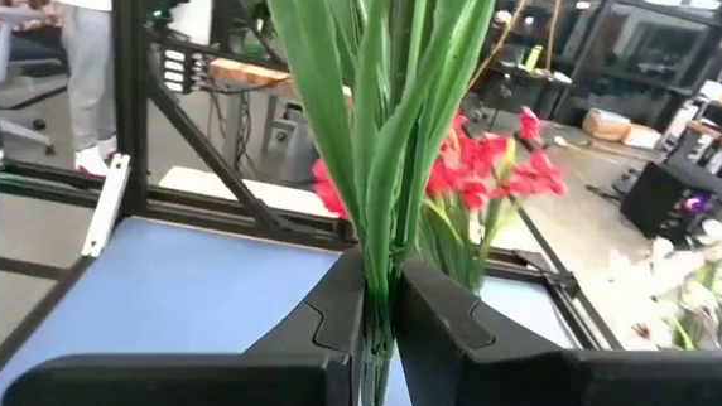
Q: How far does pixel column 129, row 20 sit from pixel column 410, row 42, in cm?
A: 58.2 centimetres
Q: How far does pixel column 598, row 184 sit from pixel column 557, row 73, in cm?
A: 128.7 centimetres
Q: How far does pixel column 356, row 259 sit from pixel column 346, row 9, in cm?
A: 5.4 centimetres
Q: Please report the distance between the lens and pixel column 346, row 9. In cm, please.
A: 8.1 centimetres
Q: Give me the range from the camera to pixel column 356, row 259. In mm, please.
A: 97 millimetres
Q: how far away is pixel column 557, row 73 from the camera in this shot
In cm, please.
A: 427.7 centimetres
